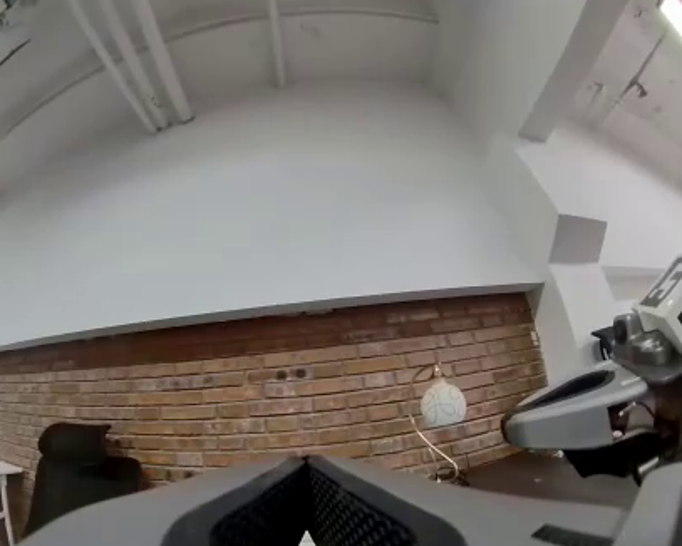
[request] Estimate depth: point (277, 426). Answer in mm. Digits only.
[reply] 756
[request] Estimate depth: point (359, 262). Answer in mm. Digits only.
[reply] 941
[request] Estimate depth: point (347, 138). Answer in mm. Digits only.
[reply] 1320
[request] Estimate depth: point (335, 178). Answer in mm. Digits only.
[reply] 1152
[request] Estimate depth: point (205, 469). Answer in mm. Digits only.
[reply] 641
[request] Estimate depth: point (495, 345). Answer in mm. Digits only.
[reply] 974
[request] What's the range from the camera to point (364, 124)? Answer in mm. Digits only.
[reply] 1401
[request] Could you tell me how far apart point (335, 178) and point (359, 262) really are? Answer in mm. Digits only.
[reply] 453
